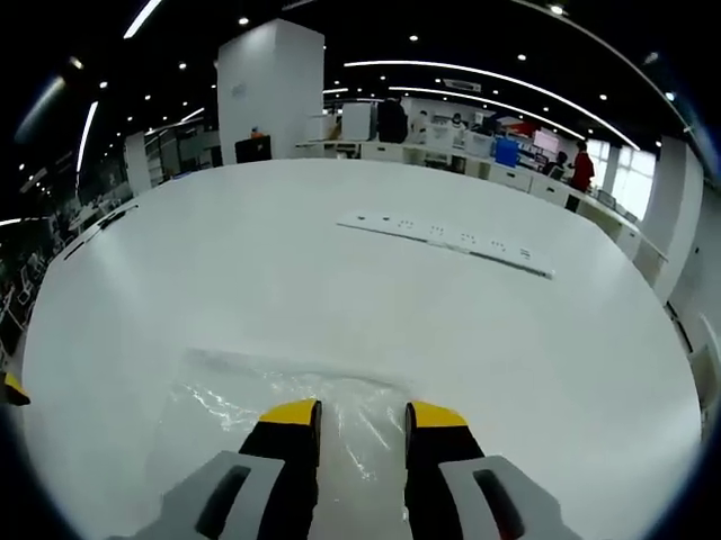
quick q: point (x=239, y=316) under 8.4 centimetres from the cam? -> No
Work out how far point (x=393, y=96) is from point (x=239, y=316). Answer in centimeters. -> About 618.8 centimetres
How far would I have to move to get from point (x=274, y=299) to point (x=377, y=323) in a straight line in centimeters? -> About 9.3 centimetres
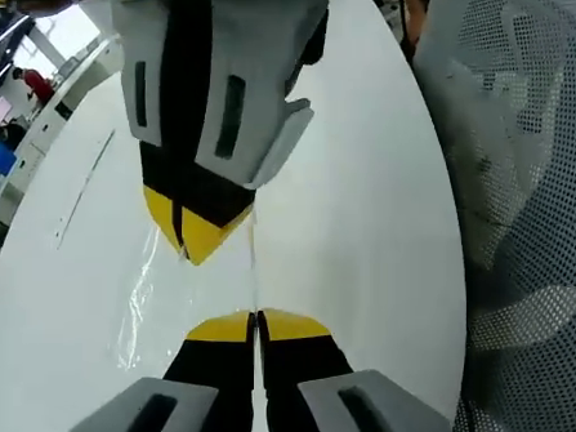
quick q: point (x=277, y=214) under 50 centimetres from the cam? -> Yes
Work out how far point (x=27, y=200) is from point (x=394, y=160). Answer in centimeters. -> About 103.5 centimetres
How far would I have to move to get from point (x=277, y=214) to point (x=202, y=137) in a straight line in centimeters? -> About 16.7 centimetres
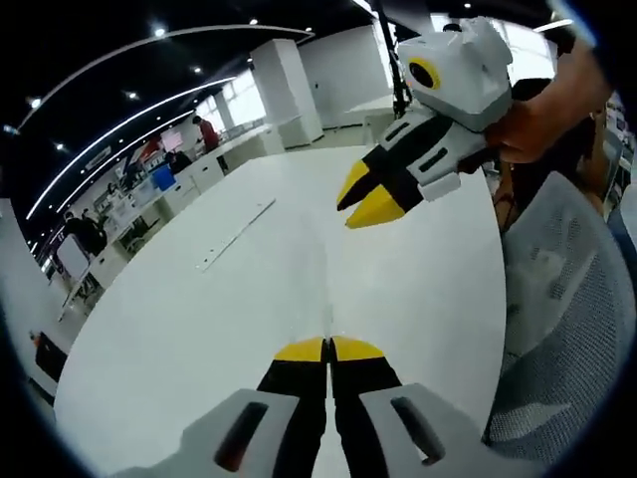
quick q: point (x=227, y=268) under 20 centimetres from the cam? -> No
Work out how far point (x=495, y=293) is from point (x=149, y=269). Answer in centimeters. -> About 89.5 centimetres
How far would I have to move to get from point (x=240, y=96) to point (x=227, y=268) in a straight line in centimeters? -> About 604.8 centimetres
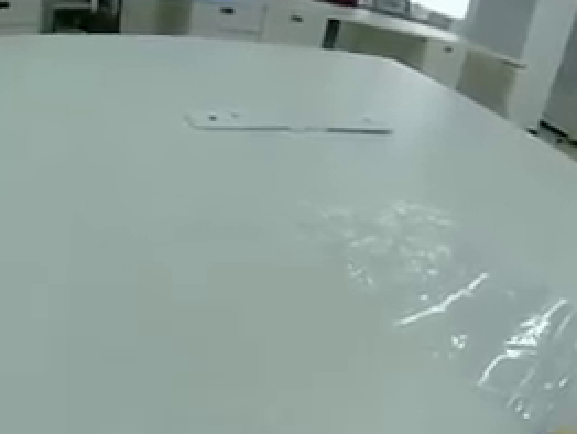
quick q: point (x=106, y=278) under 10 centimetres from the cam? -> No
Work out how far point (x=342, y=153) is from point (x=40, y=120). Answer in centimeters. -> About 37.1 centimetres
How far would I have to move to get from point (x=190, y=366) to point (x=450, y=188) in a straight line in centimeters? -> About 40.2 centimetres
